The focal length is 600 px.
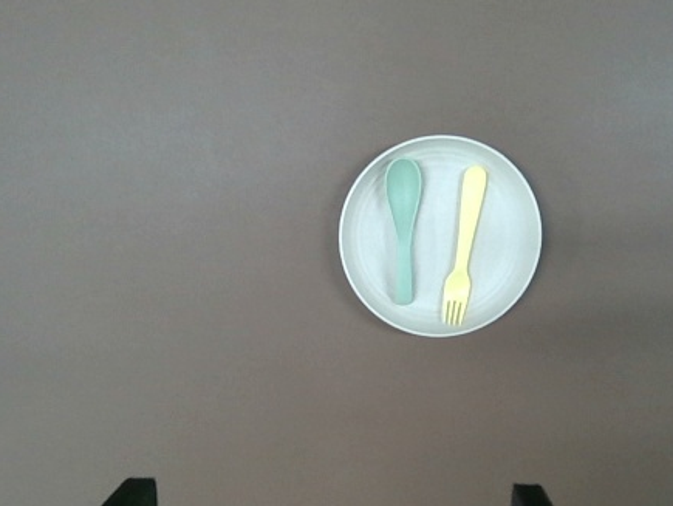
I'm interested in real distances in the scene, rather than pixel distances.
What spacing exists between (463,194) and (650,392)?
0.961 ft

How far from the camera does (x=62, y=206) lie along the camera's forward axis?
0.647m

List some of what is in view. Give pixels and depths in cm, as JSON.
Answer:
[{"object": "round off-white plate", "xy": [517, 200], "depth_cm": 59.5}, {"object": "pale-yellow fork", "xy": [463, 242], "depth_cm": 60.2}, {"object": "grey-green spoon", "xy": [401, 226], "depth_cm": 60.2}]

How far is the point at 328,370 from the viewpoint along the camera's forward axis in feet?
2.103

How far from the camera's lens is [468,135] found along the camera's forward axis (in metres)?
0.601

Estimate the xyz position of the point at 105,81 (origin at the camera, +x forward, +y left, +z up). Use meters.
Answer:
(0.628, 0.231, 0.172)

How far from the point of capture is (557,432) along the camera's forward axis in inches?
24.57

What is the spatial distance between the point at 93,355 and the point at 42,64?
304 mm

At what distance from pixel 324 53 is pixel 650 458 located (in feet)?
1.799

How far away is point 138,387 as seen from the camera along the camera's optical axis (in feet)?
2.175

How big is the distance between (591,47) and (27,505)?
31.03 inches

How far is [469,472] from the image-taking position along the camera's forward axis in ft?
2.095

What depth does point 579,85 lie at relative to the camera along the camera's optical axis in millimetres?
585

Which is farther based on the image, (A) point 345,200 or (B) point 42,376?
(B) point 42,376

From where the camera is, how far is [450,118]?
1.970 feet

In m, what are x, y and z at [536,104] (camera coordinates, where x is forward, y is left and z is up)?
(0.591, -0.198, 0.146)

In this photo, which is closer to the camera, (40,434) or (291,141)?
(291,141)
